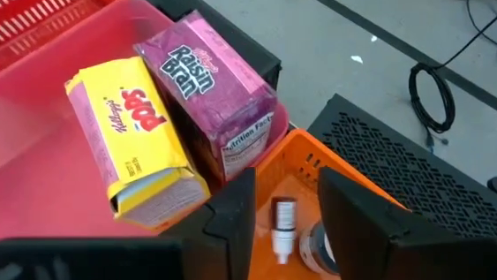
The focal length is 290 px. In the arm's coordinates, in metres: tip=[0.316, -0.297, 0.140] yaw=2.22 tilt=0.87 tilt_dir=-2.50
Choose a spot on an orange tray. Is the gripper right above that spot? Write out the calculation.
Orange tray: pixel (306, 201)
Spot straight below the gripper: (271, 231)
Gap right in the image ≈ 0.032 m
Gap up in the image ≈ 0.029 m
Image right, in the arm's axes = (cos(yaw), sin(yaw)) = (cos(2.22), sin(2.22)) = (-0.605, 0.797)
Image up, in the arm's axes = (-sin(yaw), cos(yaw)) = (-0.797, -0.605)
Move = gap right × image right + gap up × image up = 0.032 × (-0.605, 0.797) + 0.029 × (-0.797, -0.605) = (-0.042, 0.008) m
New position = tip + move = (0.316, -0.297) + (-0.042, 0.008) = (0.274, -0.289) m
Distance to move = √((-0.042)² + 0.008²) = 0.043 m
Lined up (within 0.02 m)? 0.043 ≥ 0.02, so no
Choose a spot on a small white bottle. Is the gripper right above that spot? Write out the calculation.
Small white bottle: pixel (282, 225)
Spot straight below the gripper: (271, 231)
Gap right in the image ≈ 0.008 m
Gap up in the image ≈ 0.004 m
Image right, in the arm's axes = (cos(yaw), sin(yaw)) = (cos(2.22), sin(2.22)) = (-0.605, 0.797)
Image up, in the arm's axes = (-sin(yaw), cos(yaw)) = (-0.797, -0.605)
Move = gap right × image right + gap up × image up = 0.008 × (-0.605, 0.797) + 0.004 × (-0.797, -0.605) = (-0.008, 0.004) m
New position = tip + move = (0.316, -0.297) + (-0.008, 0.004) = (0.308, -0.293) m
Distance to move = √((-0.008)² + 0.004²) = 0.009 m
Lined up (within 0.02 m)? 0.009 < 0.02, so yes
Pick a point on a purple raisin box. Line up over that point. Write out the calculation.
Purple raisin box: pixel (217, 93)
Spot straight below the gripper: (271, 231)
Gap right in the image ≈ -0.030 m
Gap up in the image ≈ 0.047 m
Image right, in the arm's axes = (cos(yaw), sin(yaw)) = (cos(2.22), sin(2.22)) = (-0.605, 0.797)
Image up, in the arm's axes = (-sin(yaw), cos(yaw)) = (-0.797, -0.605)
Move = gap right × image right + gap up × image up = -0.030 × (-0.605, 0.797) + 0.047 × (-0.797, -0.605) = (-0.019, -0.052) m
New position = tip + move = (0.316, -0.297) + (-0.019, -0.052) = (0.297, -0.349) m
Distance to move = √((-0.019)² + (-0.052)²) = 0.055 m
Lined up before moving (within 0.02 m)? 0.055 ≥ 0.02, so no
